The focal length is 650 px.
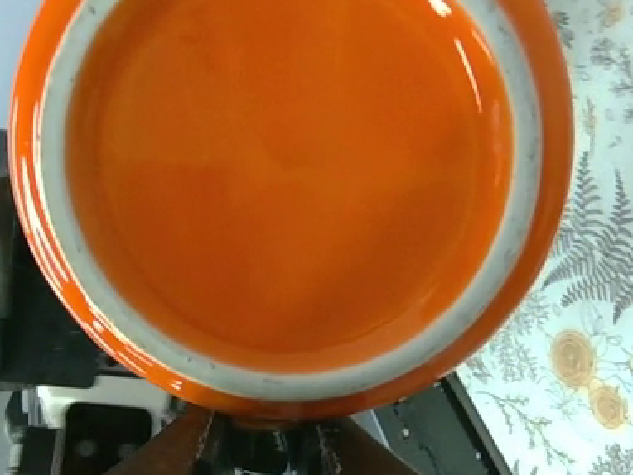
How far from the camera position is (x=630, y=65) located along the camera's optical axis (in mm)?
416

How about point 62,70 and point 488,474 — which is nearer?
point 62,70

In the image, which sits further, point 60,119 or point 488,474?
point 488,474

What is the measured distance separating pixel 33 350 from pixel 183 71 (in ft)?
0.58

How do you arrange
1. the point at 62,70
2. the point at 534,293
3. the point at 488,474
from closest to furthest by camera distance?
the point at 62,70 < the point at 534,293 < the point at 488,474

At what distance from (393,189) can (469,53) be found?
2.1 centimetres

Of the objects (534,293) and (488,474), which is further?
(488,474)

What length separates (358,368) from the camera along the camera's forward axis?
0.311ft

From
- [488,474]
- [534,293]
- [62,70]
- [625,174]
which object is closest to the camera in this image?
[62,70]

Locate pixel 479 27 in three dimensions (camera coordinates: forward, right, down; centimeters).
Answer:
(9.1, 2.2, -2.8)

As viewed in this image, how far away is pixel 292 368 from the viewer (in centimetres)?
9.6

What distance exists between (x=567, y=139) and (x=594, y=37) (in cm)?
39.6

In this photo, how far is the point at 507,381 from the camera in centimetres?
51.3

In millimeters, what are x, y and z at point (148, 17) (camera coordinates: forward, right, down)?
(90, -23, -30)

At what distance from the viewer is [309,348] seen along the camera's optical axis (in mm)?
99

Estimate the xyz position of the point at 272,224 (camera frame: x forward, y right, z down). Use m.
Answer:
(0.097, -0.007, -0.002)

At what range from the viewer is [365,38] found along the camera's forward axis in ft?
0.31

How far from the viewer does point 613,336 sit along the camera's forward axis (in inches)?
16.64

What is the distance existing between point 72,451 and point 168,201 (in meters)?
0.20

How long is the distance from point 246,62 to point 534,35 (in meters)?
0.04

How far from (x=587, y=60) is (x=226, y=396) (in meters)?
0.42

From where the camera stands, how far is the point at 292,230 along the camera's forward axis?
0.10 metres

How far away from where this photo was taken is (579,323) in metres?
0.45
